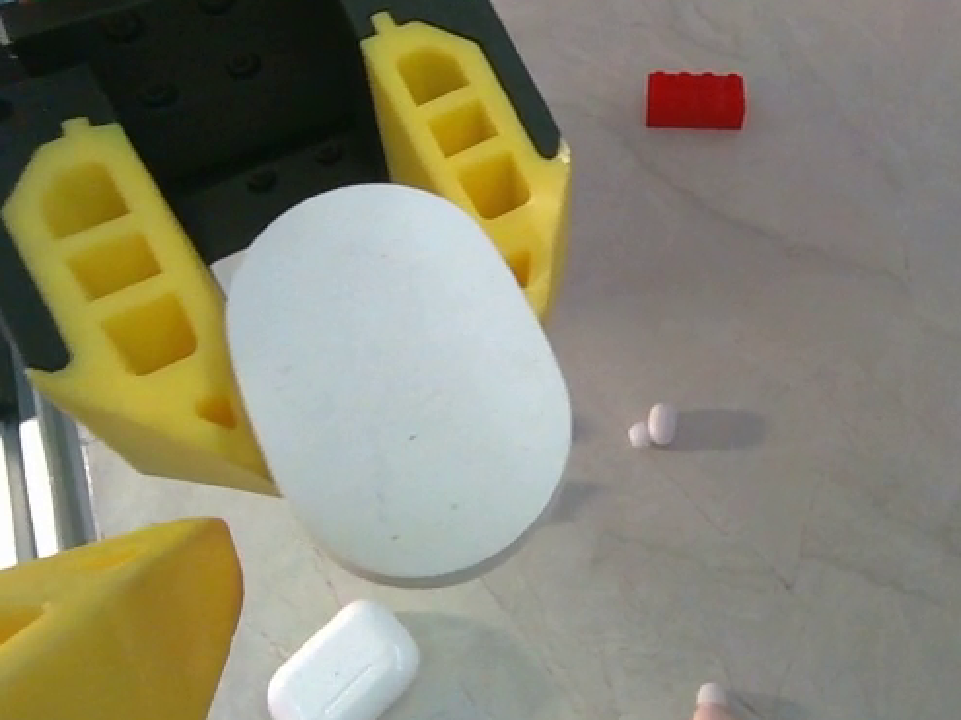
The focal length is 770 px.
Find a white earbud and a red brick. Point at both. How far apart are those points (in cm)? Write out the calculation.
White earbud: pixel (652, 425), depth ~ 38.4 cm
Red brick: pixel (695, 100), depth ~ 49.5 cm
Difference across the image ~ 19.1 cm
Depth difference = 49.5 - 38.4 = 11.1 cm
Straight-line distance = sqrt(difference across the image**2 + depth difference**2) = sqrt(19.1**2 + 11.1**2) = 22.1 cm
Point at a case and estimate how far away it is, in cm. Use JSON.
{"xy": [399, 384], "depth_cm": 10.0}
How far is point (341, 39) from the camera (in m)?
0.153
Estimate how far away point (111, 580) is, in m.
0.074
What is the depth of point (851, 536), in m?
0.363
